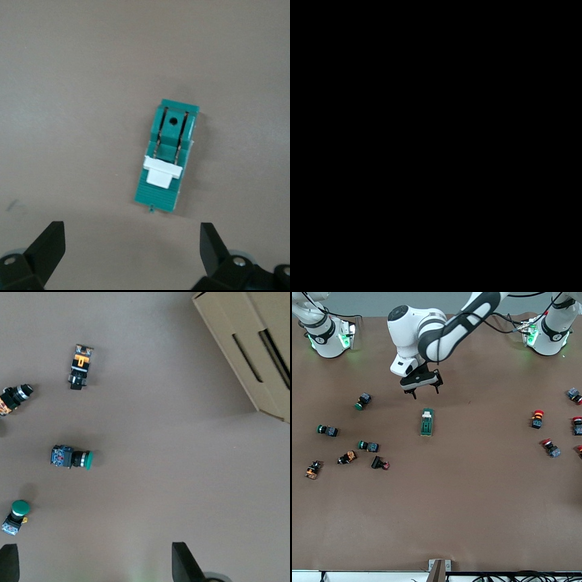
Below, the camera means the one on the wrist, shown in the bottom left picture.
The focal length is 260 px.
The end effector points straight at the cardboard box at pixel (273,350) after shifting 20.4 centimetres to the right and 16.3 centimetres up.
Along the gripper's pointing direction, the cardboard box at pixel (273,350) lies ahead of the fingertips by 16.2 centimetres.
